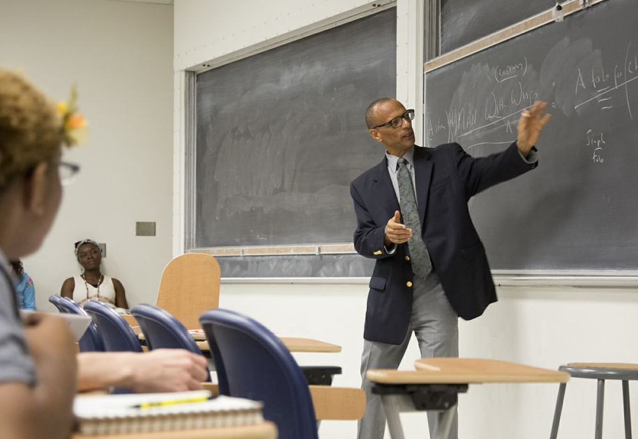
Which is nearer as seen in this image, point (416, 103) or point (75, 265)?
point (416, 103)

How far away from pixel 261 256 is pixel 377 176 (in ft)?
7.02

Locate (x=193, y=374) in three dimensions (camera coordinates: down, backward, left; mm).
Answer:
(242, -1495, 195)

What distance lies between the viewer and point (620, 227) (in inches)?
131

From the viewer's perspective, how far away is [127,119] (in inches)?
304

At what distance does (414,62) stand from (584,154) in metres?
1.40

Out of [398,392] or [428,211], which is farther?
[428,211]

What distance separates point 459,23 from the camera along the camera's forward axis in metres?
4.43

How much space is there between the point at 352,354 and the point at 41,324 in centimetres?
405

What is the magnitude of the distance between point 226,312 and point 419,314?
83.8 inches

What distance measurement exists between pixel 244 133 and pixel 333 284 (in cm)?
146

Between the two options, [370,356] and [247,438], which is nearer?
[247,438]

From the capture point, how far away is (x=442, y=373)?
2041 mm

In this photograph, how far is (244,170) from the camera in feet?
20.8

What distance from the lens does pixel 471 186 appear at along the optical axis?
3845 mm

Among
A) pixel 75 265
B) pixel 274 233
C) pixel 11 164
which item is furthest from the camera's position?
pixel 75 265

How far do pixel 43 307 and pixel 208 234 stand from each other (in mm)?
1784

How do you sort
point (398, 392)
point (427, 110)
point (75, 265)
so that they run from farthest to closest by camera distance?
point (75, 265), point (427, 110), point (398, 392)

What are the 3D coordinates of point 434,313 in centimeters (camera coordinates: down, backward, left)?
(38, -390, -47)

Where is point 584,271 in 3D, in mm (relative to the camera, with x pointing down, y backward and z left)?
(191, -3512, -980)

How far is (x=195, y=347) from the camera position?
2299 millimetres

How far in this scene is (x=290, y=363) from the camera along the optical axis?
1.78 m

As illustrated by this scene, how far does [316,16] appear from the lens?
5.45 meters
